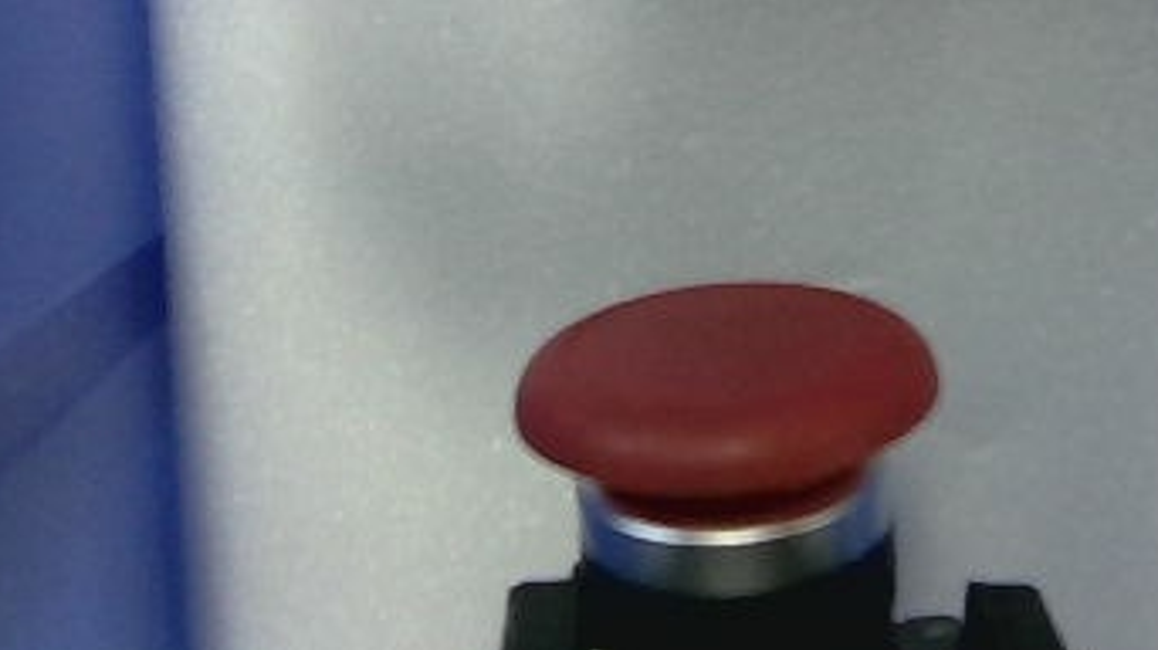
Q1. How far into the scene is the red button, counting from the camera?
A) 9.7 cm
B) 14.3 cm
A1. B

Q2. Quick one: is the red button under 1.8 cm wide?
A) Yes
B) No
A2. B

